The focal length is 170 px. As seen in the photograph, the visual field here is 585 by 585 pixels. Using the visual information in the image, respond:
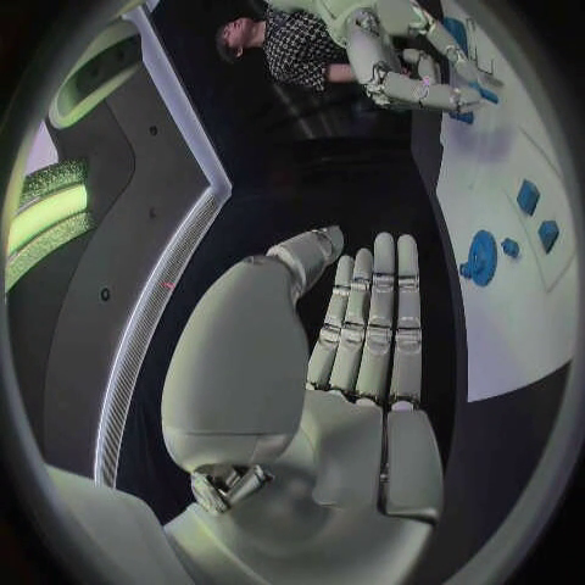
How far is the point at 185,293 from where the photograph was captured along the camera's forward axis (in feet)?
4.027

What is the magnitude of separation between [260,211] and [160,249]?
97.1cm

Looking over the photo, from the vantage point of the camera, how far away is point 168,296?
1292 millimetres

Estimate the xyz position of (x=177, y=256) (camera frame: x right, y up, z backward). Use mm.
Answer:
(-1113, 264, -1323)

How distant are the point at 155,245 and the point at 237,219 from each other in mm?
789

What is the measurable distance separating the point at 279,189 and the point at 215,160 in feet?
2.967

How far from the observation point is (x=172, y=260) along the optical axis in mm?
1289

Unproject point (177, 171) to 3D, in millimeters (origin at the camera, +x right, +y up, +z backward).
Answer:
(-1106, 911, -1168)

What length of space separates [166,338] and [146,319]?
0.970 feet

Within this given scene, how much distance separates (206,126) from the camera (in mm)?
1296

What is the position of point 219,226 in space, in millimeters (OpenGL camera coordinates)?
(-715, 504, -1445)

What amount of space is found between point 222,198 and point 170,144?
734 mm

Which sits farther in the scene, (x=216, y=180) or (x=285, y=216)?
(x=216, y=180)

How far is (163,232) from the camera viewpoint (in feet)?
3.918

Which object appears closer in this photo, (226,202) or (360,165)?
(360,165)

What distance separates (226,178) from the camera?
5.298 feet

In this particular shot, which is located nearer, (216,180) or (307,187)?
(307,187)

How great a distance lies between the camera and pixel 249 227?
121.9 cm

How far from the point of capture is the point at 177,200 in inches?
48.86

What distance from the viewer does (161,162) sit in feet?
3.362

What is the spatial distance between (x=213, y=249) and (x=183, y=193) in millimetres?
598
